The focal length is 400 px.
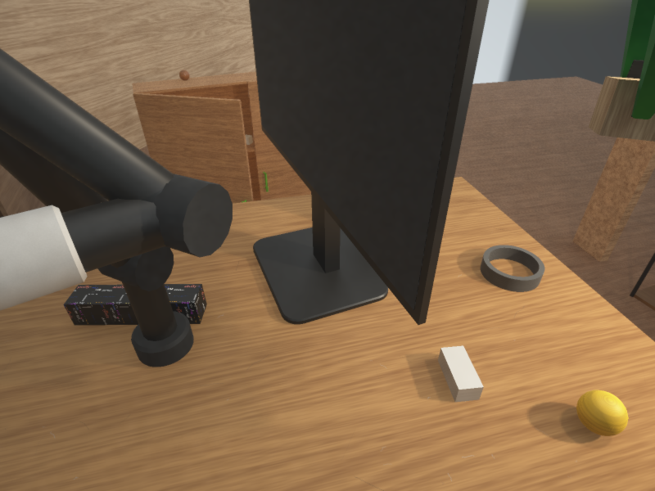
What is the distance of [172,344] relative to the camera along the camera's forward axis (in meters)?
0.492

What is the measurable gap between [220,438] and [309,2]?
478 millimetres

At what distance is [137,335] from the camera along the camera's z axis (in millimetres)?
501

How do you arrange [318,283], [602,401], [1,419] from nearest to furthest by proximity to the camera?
[602,401] → [1,419] → [318,283]

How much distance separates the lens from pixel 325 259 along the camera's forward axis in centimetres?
62.3

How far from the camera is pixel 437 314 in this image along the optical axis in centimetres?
57.7

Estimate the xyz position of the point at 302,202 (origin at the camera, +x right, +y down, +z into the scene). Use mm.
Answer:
(-53, -91, 847)

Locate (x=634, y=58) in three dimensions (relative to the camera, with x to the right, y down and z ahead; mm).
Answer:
(243, -148, 316)

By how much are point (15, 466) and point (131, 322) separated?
19.8 cm

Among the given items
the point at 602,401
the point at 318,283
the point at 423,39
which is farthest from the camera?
the point at 318,283

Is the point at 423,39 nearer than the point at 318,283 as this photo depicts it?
Yes

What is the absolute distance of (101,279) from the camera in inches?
25.38

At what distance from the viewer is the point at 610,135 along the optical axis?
309 mm

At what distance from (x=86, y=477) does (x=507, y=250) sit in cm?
64.8

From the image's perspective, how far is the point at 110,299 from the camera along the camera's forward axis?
0.546 m

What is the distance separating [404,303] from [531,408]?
0.720 ft

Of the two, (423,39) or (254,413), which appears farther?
(254,413)

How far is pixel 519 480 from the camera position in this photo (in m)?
0.393

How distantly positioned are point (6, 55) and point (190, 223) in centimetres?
15.1

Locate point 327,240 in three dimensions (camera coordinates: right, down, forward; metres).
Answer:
(-0.001, -0.007, 0.604)

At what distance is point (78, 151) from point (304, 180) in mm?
368

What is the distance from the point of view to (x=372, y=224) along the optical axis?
0.407 meters
